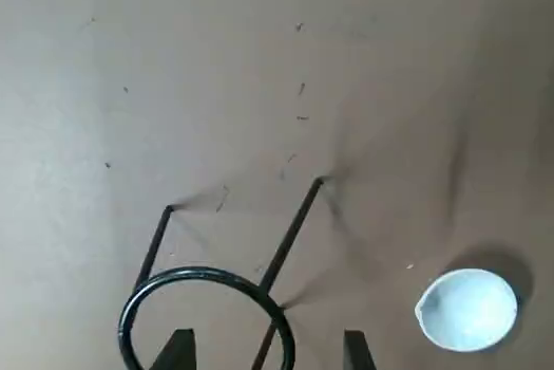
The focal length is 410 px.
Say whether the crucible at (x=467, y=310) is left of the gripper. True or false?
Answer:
false
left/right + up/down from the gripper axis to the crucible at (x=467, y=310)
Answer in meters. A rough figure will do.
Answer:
Go 0.13 m right and 0.04 m down.
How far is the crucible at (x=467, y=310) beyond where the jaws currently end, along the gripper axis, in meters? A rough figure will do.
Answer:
0.14 m or so.
